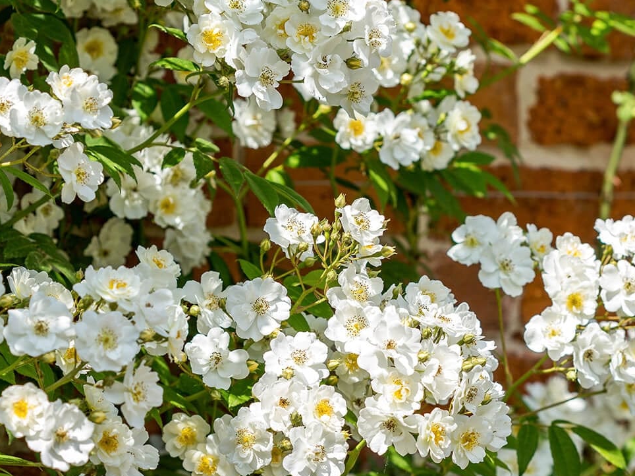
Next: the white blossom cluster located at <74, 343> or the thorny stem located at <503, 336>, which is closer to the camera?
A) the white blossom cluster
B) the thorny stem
A

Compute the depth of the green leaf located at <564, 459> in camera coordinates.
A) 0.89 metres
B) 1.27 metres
B

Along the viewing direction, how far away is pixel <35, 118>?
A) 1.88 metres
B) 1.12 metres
B

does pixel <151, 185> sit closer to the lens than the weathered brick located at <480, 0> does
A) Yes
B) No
A

